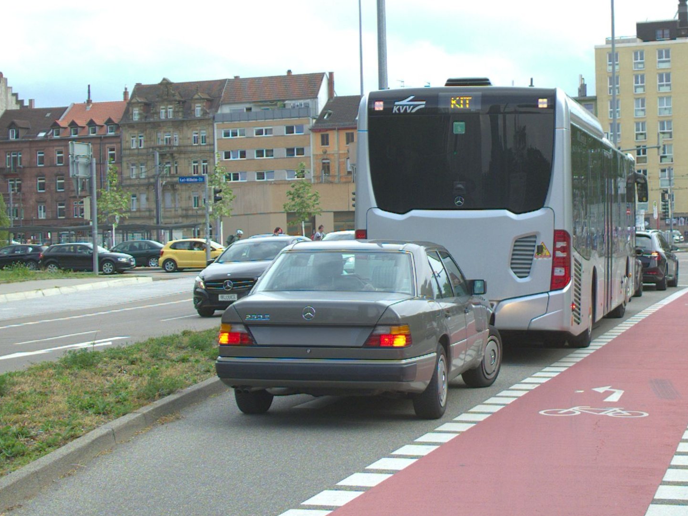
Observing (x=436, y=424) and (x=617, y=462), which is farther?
(x=436, y=424)

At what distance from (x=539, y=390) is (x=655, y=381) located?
64.6 inches

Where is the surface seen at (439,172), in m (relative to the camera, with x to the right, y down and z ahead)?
(1.09, -0.97, 18.63)

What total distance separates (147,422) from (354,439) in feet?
5.09

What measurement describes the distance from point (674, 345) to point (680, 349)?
0.93m

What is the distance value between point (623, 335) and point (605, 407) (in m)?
9.73

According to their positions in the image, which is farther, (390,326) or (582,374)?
(582,374)

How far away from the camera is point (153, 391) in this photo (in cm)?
1395

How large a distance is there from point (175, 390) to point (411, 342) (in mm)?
2804

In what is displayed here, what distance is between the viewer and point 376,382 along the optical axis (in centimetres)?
1216

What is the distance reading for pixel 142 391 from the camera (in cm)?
1453

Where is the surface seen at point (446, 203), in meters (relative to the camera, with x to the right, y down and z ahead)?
(1.17, -0.62, 18.58)

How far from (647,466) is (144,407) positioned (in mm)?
4219

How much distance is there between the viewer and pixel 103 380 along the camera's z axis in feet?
52.4

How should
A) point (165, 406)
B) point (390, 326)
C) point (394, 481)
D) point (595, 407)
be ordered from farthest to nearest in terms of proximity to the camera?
point (595, 407)
point (165, 406)
point (390, 326)
point (394, 481)

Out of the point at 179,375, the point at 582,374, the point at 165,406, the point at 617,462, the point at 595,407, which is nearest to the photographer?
the point at 617,462

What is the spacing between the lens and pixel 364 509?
899 centimetres

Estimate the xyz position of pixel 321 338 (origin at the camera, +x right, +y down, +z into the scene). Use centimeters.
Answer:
(-17, 61, 1230)

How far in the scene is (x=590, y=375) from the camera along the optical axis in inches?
686

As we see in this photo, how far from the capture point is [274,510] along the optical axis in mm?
8970

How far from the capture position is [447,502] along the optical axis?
912cm

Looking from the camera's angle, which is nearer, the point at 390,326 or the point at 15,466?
the point at 15,466

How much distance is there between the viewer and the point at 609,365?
735 inches
